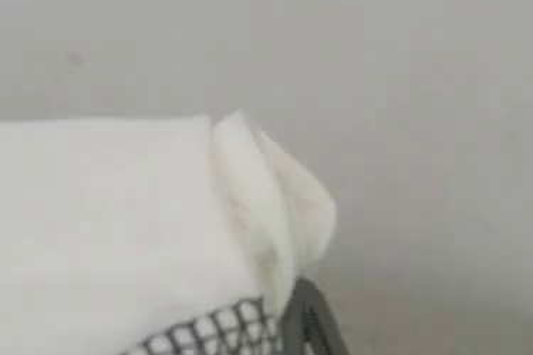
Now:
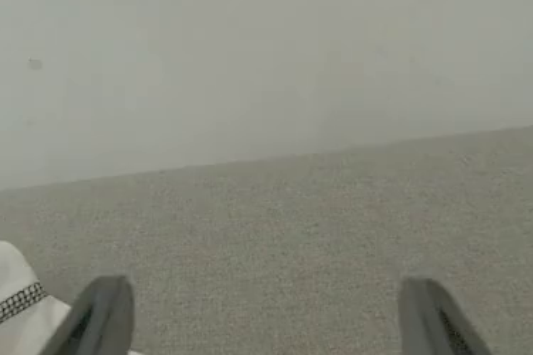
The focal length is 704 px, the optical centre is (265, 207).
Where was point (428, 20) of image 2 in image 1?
[505, 172]
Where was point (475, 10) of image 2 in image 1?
out of view
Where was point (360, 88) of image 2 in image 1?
[405, 205]
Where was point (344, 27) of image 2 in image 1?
[418, 147]
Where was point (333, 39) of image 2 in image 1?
[401, 153]
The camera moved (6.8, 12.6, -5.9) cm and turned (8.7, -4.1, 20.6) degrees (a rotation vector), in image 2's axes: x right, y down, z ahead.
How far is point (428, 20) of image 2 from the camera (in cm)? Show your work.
Same point in image 1: (505, 172)
Lens distortion: small
Without the rotation = (505, 172) rotated by (-8.7, 4.1, -20.6) degrees = (551, 184)
Disparity in y = 184 - 20 = 164 px
Pixels from centre = 184 - 207 = -23 px
Depth = (focal length * move down - pixels from centre * move ahead) / disparity = (704 * 12.6 - (-23) * (-5.9)) / 164 = (8870.4 - 135.7) / 164 = 8734.7 / 164 = 53.3 cm
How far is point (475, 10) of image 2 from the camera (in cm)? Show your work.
Same point in image 1: out of view, so can't triangulate
Depth ≈ 52.7 cm
